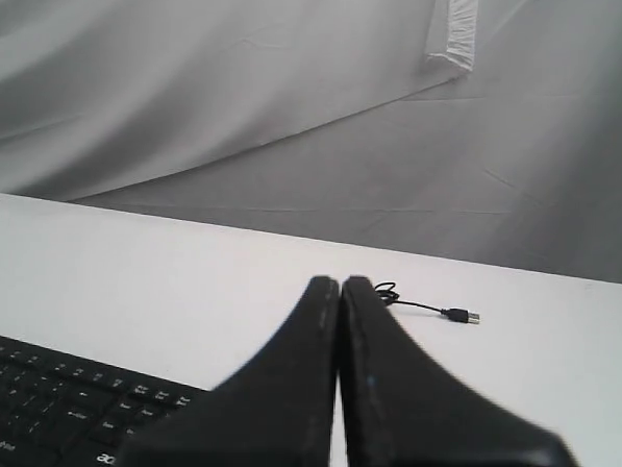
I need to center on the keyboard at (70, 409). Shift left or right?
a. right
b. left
b
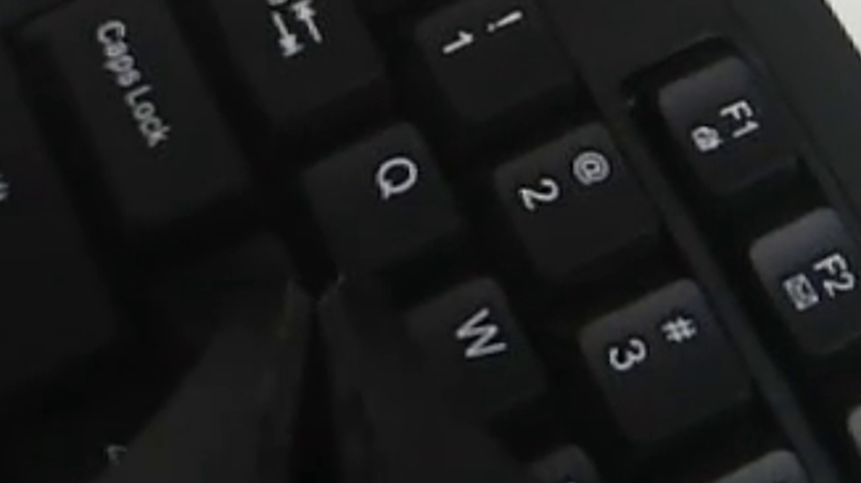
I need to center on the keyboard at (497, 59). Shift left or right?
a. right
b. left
a
